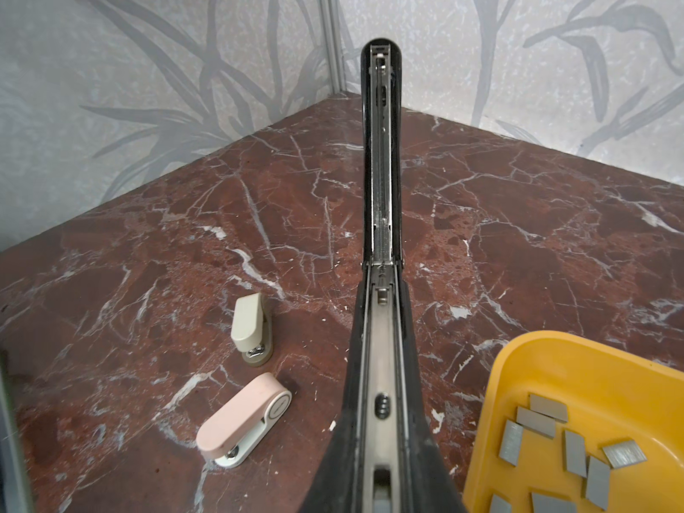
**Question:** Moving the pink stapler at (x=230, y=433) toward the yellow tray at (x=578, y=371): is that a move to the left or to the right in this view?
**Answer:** Right

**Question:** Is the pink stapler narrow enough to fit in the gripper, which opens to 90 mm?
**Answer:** Yes

